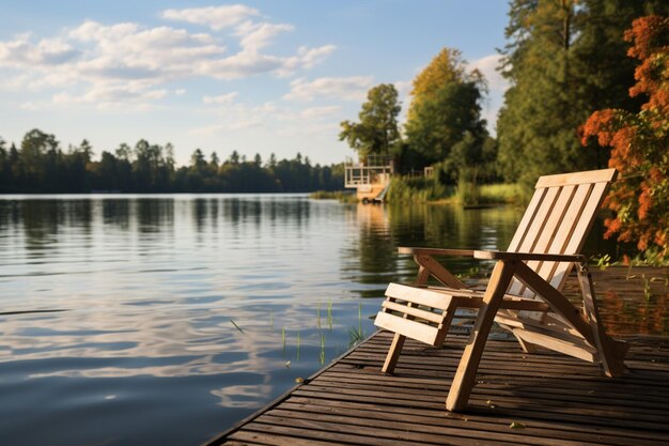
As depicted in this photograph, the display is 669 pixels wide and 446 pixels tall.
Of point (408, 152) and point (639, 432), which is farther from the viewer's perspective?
point (408, 152)

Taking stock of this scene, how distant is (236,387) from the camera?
190 inches

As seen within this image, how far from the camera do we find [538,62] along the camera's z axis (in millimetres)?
31516

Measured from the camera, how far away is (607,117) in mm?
9375

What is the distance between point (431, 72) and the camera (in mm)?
57656

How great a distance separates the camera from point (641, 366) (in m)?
4.26

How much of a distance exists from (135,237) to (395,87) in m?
43.6

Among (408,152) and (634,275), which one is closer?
(634,275)

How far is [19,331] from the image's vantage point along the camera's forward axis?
22.8ft

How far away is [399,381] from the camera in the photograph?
12.9 ft

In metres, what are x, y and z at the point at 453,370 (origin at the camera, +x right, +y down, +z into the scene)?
(0.74, 0.91, 4.20)

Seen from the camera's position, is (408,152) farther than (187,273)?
Yes

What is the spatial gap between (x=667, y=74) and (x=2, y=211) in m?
38.5

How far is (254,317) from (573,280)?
4.12 m

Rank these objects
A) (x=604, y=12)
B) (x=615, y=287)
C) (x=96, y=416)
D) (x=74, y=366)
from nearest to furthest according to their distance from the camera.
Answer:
(x=96, y=416) < (x=74, y=366) < (x=615, y=287) < (x=604, y=12)

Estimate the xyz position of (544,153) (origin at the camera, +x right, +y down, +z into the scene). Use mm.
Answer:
(8668, -2867, 28062)

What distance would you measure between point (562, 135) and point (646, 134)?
19.1 m

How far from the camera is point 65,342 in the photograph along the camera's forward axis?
6.39 metres

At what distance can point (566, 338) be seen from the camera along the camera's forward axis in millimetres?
4035

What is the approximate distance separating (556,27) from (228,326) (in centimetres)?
2653

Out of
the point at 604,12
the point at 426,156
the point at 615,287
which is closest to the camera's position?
the point at 615,287

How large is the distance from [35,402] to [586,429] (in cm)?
345

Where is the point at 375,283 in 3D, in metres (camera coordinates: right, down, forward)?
(0.62, 0.92, 10.27)
